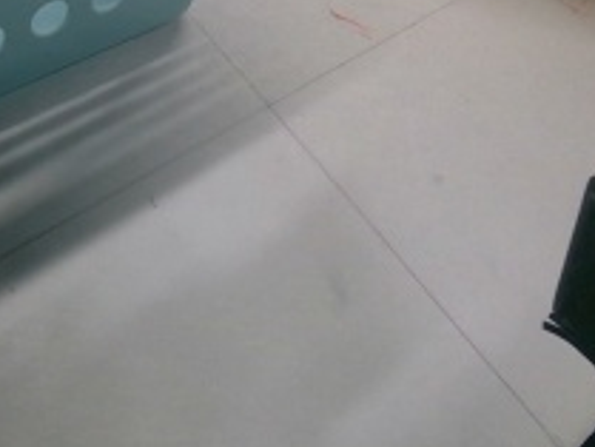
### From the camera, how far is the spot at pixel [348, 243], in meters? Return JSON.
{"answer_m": 0.151}

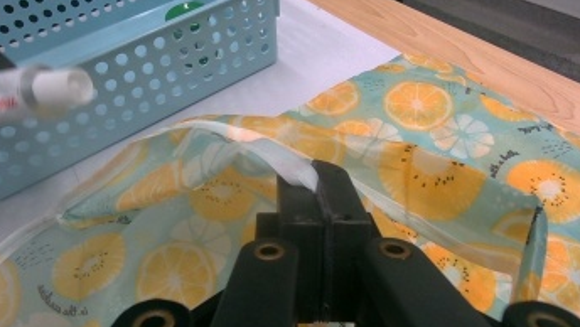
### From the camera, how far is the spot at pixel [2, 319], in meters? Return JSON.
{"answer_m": 0.169}

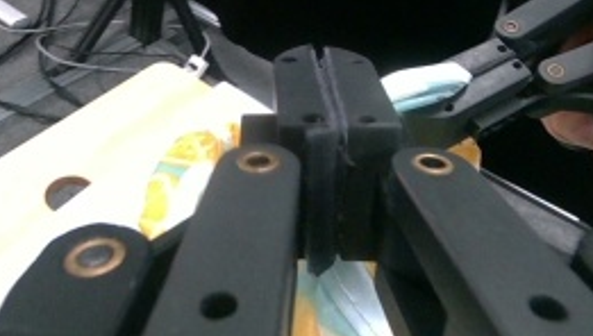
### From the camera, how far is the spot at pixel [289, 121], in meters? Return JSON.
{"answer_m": 0.093}

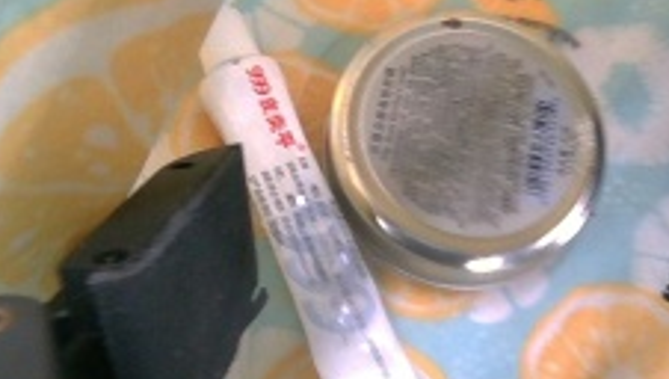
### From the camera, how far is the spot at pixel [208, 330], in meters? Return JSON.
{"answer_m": 0.093}

